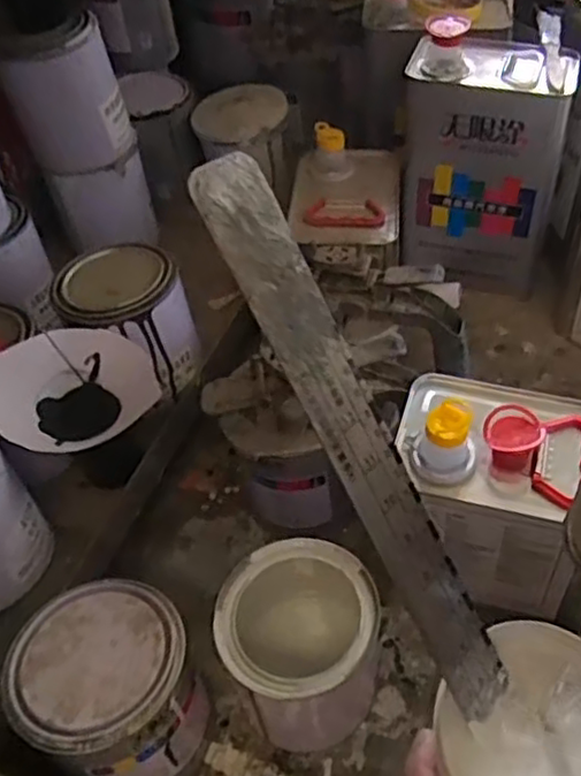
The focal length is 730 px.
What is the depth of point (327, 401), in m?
0.293
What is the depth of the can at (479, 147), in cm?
82.5
